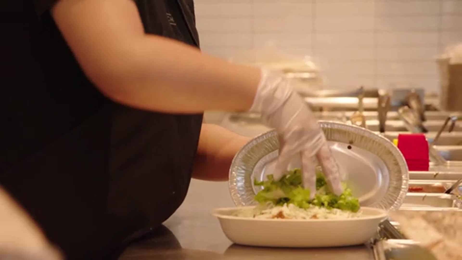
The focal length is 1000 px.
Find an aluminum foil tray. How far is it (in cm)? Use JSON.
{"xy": [349, 154], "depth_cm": 142.6}
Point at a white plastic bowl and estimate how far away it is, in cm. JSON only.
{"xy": [299, 230], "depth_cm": 123.6}
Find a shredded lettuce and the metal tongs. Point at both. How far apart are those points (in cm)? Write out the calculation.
Shredded lettuce: at (302, 195), depth ≈ 126.6 cm
Metal tongs: at (436, 138), depth ≈ 210.4 cm
Gap in the image plane ≈ 34.9 cm
Depth gap = 210.4 - 126.6 = 83.8 cm
Straight-line distance = sqrt(gap in the image plane^2 + depth gap^2) = sqrt(34.9^2 + 83.8^2) = 90.8 cm
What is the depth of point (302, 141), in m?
1.23
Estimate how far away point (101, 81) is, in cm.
113.1
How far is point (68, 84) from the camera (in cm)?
124.1
